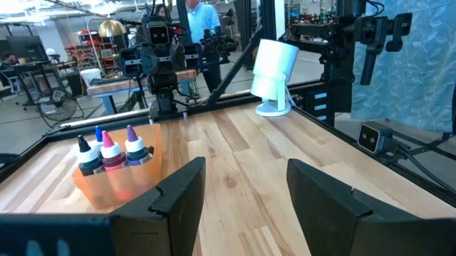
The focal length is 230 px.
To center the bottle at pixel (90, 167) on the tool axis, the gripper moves 9 in to the left and 5 in down.
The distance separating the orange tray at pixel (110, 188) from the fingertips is 13 in.
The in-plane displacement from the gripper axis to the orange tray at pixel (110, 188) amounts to 8 in to the left and 6 in down.
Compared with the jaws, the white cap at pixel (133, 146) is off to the left.
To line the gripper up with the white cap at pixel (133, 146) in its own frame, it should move 6 in to the left and 4 in down.
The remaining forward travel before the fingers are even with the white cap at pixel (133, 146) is 9 in.
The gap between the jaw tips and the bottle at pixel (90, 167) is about 13 in.
